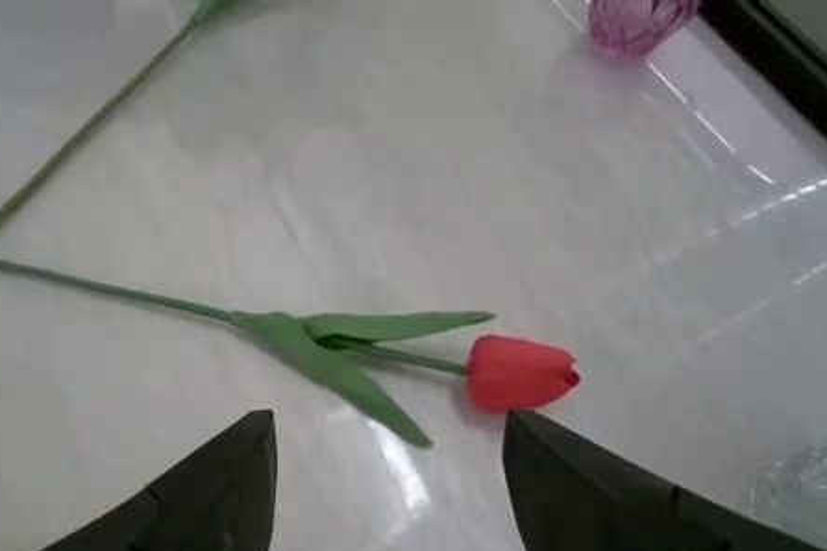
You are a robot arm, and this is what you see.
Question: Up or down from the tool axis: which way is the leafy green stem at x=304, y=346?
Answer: down

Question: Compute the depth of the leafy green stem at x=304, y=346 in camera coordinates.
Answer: approximately 272 millimetres

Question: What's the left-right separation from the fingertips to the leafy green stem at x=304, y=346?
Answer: left: 25 millimetres

